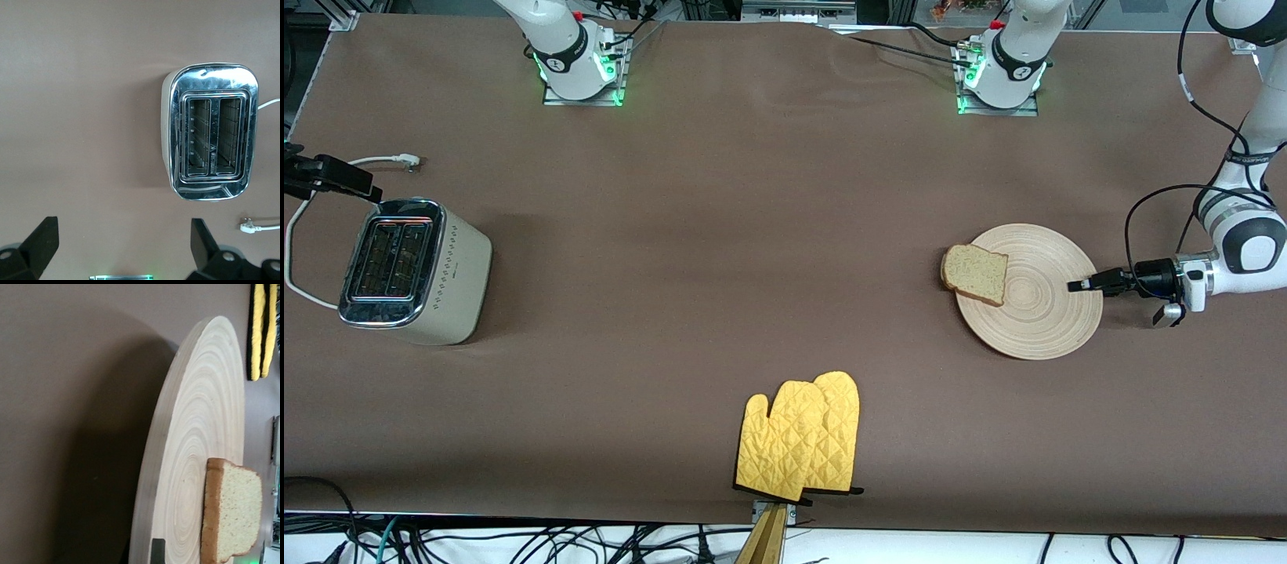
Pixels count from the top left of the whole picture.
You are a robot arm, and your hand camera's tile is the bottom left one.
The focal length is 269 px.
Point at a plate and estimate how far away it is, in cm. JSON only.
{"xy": [194, 436], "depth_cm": 23.3}
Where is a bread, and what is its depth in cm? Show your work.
Position in the image: (232, 515)
Edges: (227, 561), (235, 465)
Apparent size = sqrt((235 - 227)**2 + (561 - 465)**2) = 96 px
Actual size ~ 10.5 cm
Distance = focal length * actual size / apparent size = 269 * 10.5 / 96 = 29.4 cm
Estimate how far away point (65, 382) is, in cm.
13.4
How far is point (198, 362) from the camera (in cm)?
20.0
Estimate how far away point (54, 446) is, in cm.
13.0
